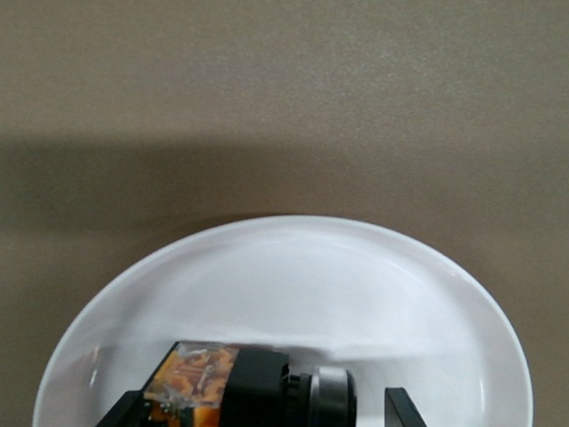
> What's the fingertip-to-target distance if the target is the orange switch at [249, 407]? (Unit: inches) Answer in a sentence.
The orange switch at [249, 407] is located 1.8 inches from the end effector's fingertips.
